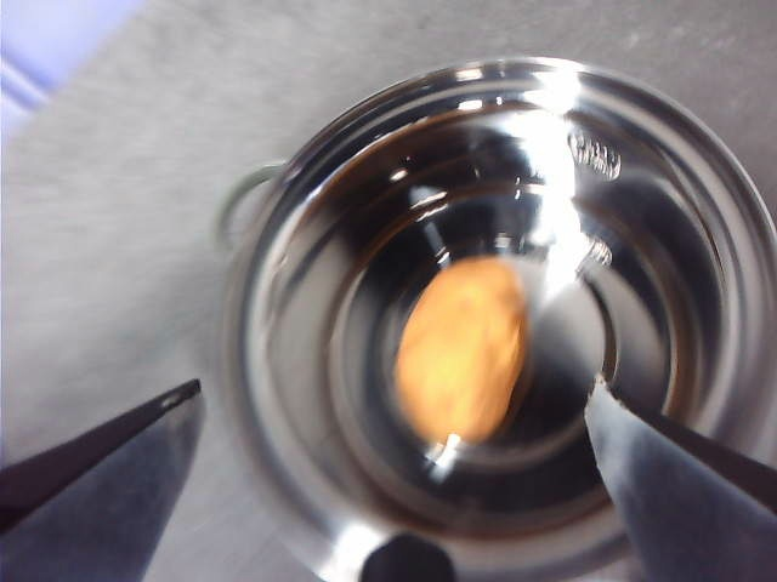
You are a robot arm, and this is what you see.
The real width of the orange-brown potato is roughly 0.060 metres.
Based on the photo, the length of the orange-brown potato is estimated at 0.094 metres.
The depth of the orange-brown potato is 0.253 metres.
